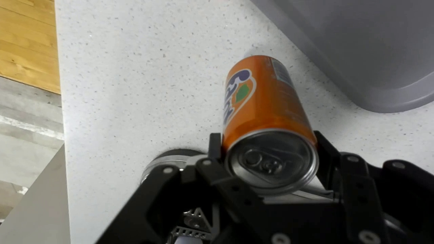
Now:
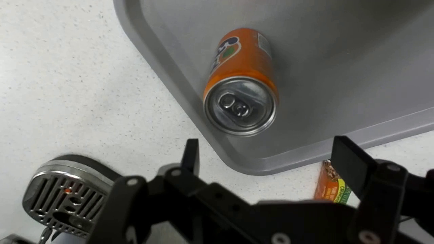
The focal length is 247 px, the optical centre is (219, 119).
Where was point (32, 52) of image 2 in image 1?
[107, 38]
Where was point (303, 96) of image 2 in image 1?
out of view
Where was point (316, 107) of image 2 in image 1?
out of view
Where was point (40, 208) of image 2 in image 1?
hidden
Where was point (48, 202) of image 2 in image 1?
hidden
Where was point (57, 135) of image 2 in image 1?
[151, 132]
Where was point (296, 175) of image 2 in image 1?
out of view
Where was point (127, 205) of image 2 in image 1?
on the gripper
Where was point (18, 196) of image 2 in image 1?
hidden
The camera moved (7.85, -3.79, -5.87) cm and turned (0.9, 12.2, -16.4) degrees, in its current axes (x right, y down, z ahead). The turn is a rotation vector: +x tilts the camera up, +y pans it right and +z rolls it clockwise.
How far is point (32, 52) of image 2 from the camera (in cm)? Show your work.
In image 1: (107, 38)
Lens distortion: small
Corrected for the turn = (107, 38) rotated by (-0.9, -12.2, 16.4) degrees = (69, -7)
Parallax in y = -7 − 52 = -59 px
Pixels from centre = -7 − 119 = -126 px
Depth = (focal length × move down − pixels from centre × move ahead) ÷ parallax = (247 × (-3.79) − (-126) × (-5.87)) ÷ (-59) = (-936.13 − 739.62) ÷ (-59) = -1675.75 ÷ (-59) = 28.4 cm
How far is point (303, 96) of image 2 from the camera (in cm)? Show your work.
In image 1: out of view, so can't triangulate
Estimated depth ≈ 28.8 cm
